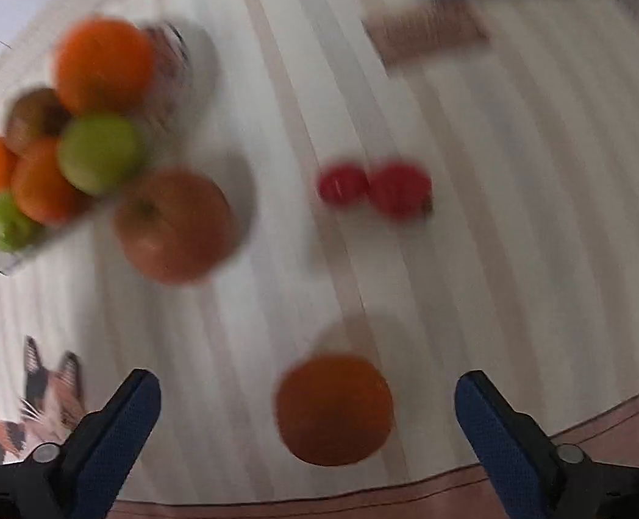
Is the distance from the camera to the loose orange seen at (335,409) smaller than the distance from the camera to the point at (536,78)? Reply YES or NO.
YES

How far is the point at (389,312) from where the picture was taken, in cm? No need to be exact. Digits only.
19

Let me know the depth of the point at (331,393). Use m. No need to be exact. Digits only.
0.15

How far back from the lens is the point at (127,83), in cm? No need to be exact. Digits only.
20

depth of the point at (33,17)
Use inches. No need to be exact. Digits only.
10

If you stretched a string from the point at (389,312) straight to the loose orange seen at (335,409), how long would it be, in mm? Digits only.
62

